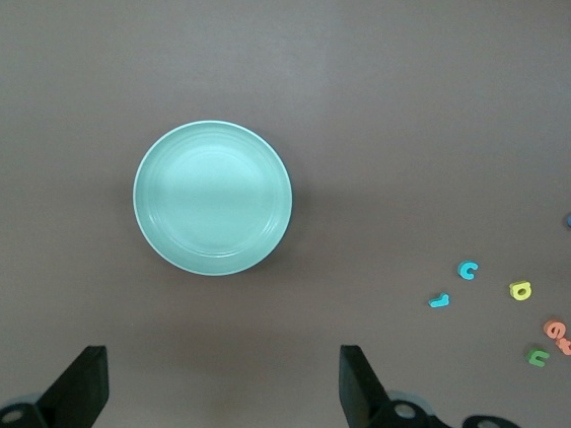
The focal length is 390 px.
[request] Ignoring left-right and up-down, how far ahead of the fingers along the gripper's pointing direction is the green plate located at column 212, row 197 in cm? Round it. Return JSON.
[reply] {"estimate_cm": 35}
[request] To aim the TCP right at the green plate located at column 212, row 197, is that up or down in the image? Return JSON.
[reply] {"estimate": "up"}
